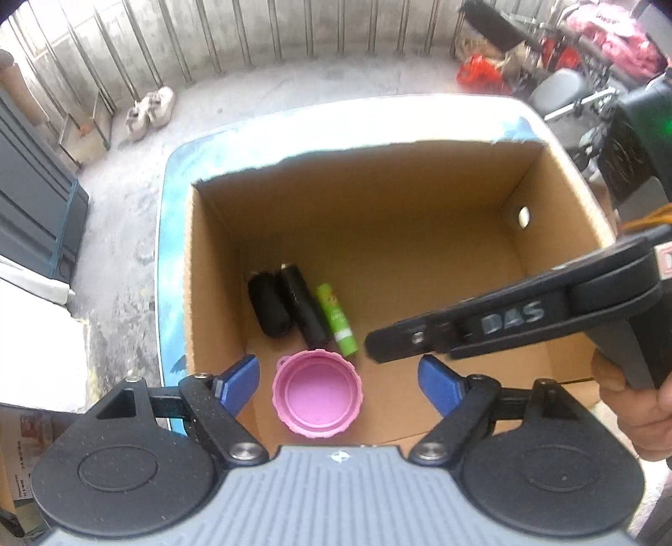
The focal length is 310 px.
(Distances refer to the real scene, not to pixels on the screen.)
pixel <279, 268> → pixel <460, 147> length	20cm
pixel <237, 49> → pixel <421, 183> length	138cm
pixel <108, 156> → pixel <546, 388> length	146cm
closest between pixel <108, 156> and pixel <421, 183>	pixel <421, 183>
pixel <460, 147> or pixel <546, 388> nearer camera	pixel <546, 388>
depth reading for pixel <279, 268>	30cm
